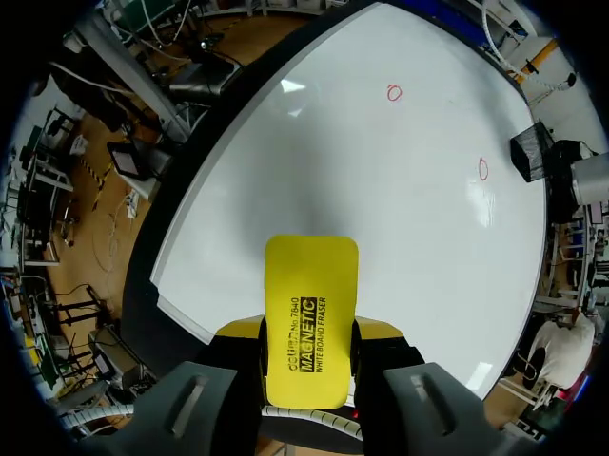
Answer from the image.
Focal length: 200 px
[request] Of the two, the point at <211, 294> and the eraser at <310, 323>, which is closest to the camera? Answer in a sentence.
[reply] Of the point at <211, 294> and the eraser at <310, 323>, the lower depth value goes to the eraser at <310, 323>.
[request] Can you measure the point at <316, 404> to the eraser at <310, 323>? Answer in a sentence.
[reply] The straight-line distance between the point at <316, 404> and the eraser at <310, 323> is 5.1cm.
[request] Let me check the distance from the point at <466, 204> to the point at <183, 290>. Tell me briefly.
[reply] Straight-line distance, the point at <466, 204> to the point at <183, 290>: 35.1cm.
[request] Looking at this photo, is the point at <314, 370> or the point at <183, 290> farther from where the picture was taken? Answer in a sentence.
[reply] Of the point at <314, 370> and the point at <183, 290>, the one sitting further away is the point at <183, 290>.
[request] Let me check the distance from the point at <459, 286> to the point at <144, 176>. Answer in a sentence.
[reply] The real-world distance between the point at <459, 286> and the point at <144, 176> is approximately 106.1cm.
